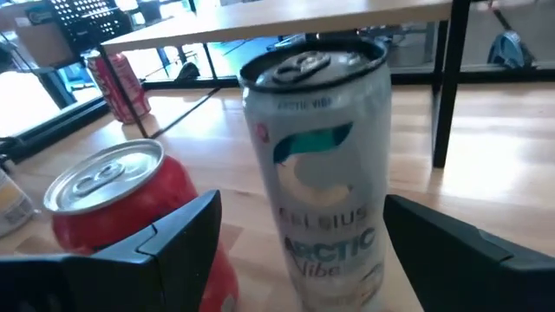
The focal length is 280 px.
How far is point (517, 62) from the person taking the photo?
1.244 feet

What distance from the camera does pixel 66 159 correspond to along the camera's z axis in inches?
17.40

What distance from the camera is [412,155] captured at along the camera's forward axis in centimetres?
29.6

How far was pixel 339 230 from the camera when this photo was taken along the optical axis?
0.117 m

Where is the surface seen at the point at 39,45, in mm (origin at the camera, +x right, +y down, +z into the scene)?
(-1292, -588, 1481)

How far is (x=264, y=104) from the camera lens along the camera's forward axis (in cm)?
9.7

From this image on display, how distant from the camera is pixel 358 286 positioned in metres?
0.141

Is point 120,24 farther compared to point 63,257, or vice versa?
point 120,24

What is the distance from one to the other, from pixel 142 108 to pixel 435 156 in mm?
481

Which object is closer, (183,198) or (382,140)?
(382,140)

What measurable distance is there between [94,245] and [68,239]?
12mm

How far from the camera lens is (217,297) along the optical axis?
0.171 m

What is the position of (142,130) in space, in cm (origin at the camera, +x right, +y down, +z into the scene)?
(-21.4, -4.0, 42.9)

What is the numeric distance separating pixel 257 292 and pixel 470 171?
220 mm

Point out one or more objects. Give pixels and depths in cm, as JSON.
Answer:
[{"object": "red can", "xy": [131, 208], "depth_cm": 11.8}, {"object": "slim white can", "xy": [323, 174], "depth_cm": 10.3}]

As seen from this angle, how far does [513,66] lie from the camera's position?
1.252ft

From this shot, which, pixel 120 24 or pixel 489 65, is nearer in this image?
pixel 489 65

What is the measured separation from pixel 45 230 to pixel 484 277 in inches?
15.36
